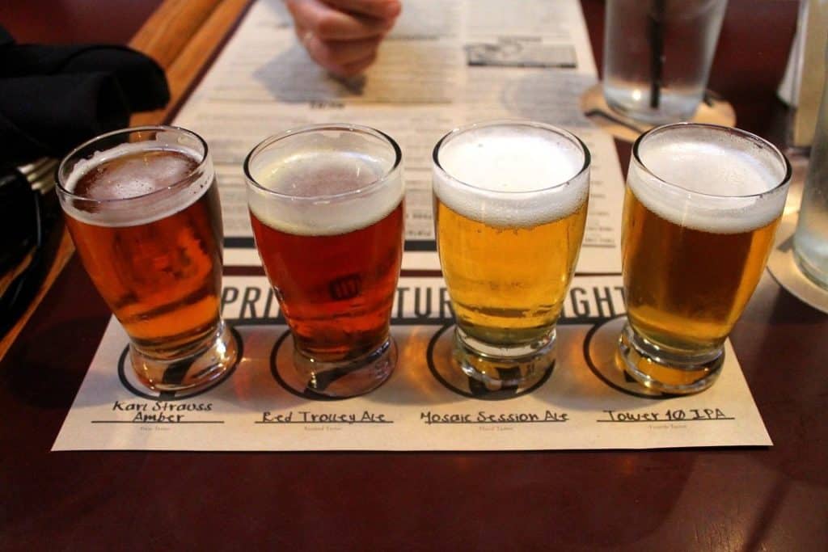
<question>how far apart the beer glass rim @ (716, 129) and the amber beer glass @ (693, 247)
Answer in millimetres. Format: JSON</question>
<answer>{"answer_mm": 59}</answer>
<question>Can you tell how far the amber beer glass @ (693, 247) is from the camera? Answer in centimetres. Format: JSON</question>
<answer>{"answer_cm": 42.4}</answer>
